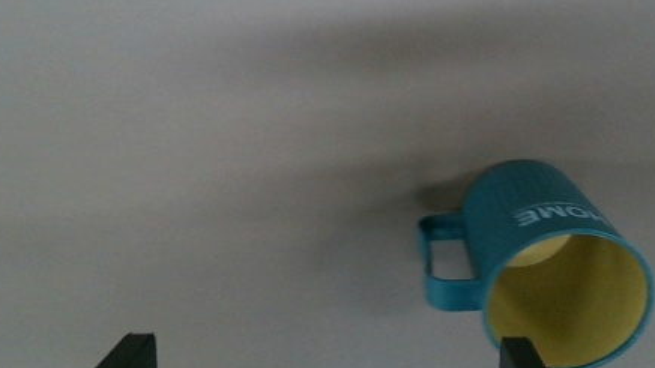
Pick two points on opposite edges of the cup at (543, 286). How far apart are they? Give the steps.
True size ≈ 11.2 cm
Edges: (463, 202), (611, 358)
Size in the image = √((611 - 463)² + (358 - 202)²) = 215 px
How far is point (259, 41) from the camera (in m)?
0.33
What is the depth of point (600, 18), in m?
0.33
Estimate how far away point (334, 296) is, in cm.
38.1
